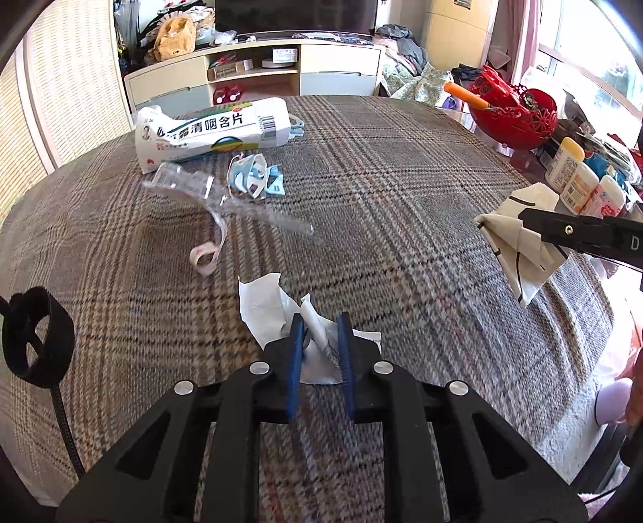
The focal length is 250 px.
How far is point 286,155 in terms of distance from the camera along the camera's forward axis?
232mm

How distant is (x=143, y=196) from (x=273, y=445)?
9.12 inches

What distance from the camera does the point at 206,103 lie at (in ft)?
3.511

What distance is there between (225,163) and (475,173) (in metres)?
0.283

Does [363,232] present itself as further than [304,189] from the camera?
No

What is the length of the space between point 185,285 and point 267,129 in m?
0.160

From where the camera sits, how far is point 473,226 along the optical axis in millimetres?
186

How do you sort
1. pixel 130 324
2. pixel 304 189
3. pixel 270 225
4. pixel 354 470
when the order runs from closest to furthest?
pixel 354 470
pixel 130 324
pixel 270 225
pixel 304 189

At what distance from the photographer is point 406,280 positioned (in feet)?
0.490

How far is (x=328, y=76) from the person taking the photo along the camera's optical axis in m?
1.105

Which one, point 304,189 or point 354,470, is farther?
point 304,189

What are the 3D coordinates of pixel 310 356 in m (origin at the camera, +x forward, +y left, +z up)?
(0.114, 0.006, -0.047)

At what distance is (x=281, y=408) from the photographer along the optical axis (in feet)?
0.197

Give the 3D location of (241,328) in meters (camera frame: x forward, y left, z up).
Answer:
(0.124, 0.043, -0.037)

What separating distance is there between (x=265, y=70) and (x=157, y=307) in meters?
1.463

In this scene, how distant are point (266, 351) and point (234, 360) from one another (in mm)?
41

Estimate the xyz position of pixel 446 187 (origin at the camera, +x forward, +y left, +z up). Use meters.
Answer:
(0.217, -0.124, 0.071)

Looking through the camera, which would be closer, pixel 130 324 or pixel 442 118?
pixel 130 324

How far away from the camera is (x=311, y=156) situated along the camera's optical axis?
0.231 m

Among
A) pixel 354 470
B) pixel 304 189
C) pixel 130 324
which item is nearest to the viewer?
pixel 354 470

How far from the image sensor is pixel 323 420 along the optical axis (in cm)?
9.9

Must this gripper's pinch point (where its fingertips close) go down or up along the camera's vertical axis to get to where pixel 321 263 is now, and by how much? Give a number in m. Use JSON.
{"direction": "up", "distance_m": 0.032}

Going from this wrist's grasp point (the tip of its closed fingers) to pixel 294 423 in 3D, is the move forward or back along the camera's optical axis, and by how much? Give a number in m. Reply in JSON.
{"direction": "back", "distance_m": 0.033}

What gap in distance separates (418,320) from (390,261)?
4.4cm

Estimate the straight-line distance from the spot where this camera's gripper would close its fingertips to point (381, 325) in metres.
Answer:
0.033

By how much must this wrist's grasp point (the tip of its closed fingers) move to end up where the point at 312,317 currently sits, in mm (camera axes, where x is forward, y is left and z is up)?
(-6, 5, 5)

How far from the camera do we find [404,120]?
322 mm
